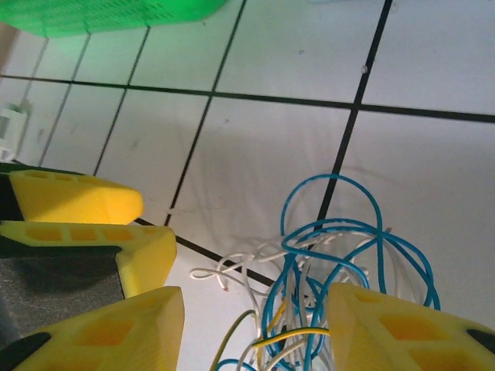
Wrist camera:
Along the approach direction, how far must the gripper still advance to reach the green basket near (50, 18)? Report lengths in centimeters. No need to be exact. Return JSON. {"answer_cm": 26}
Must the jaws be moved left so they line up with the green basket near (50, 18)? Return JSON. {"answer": true}
